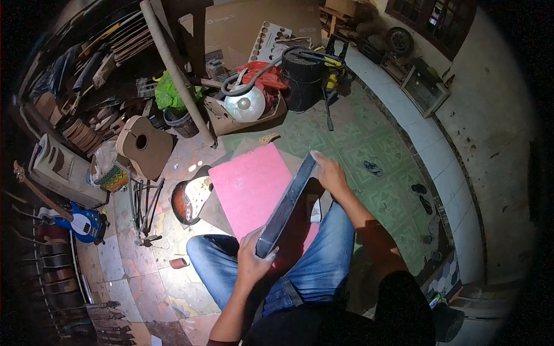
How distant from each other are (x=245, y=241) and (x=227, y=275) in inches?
8.36

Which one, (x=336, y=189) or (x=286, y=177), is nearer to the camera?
(x=336, y=189)

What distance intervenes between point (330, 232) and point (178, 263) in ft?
3.177

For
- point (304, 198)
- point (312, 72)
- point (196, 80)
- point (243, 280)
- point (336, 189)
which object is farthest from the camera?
point (196, 80)

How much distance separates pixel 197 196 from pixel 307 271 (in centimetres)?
86.7

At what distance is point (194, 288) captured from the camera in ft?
3.064

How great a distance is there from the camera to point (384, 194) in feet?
3.830

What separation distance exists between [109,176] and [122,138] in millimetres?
455

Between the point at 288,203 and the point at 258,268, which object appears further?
the point at 288,203

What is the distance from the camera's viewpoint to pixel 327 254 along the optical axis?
538 mm

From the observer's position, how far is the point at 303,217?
70.2 centimetres

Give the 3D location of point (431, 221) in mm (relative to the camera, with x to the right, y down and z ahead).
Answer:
(1425, 362, 1048)

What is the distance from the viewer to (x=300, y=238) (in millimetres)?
682

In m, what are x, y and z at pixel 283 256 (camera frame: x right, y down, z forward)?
(0.051, 0.309, 0.674)

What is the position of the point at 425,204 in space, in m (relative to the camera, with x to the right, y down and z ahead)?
(1.355, 0.209, 1.097)

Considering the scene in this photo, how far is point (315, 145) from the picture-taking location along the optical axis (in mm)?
1304

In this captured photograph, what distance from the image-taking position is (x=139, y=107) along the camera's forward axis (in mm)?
1000

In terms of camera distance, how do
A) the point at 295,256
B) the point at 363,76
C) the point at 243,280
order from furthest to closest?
the point at 363,76
the point at 295,256
the point at 243,280

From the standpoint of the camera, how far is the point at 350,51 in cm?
165.0

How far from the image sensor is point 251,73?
1.159 metres

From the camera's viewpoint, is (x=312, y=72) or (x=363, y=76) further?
(x=363, y=76)

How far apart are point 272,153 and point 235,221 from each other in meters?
0.351

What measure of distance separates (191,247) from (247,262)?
311mm
